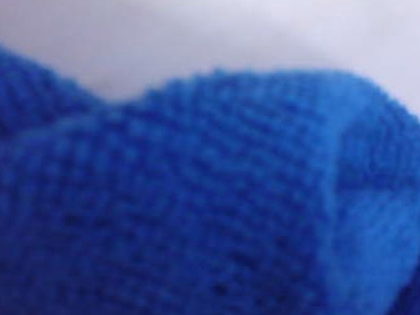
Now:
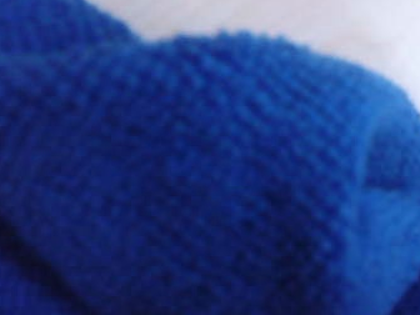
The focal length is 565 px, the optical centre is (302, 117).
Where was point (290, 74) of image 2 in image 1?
moved
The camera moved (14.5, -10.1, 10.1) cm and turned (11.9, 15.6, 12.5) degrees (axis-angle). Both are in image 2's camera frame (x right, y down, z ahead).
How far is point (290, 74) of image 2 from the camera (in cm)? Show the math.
In image 1: it moved, so can't triangulate
Depth by eye ≈ 7.1 cm
